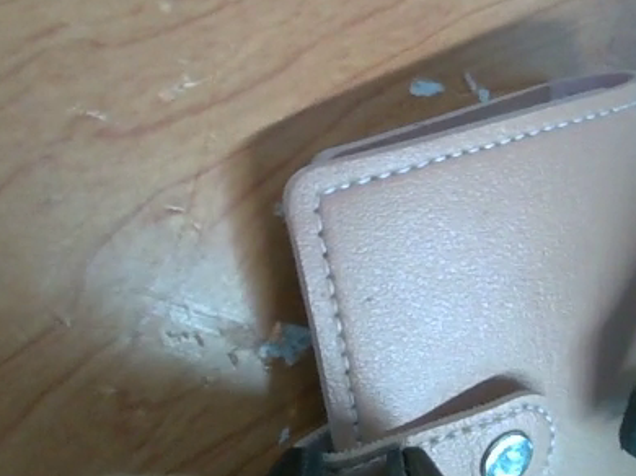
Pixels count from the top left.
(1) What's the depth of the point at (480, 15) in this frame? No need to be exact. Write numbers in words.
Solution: Eleven centimetres.
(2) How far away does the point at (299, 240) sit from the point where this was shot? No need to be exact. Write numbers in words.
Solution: Eight centimetres.
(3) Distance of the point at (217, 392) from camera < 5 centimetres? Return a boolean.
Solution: False
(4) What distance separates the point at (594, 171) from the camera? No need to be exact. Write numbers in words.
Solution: Ten centimetres.
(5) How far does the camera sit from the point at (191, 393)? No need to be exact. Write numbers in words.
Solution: Nine centimetres.
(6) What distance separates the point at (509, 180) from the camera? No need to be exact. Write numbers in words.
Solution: Nine centimetres.
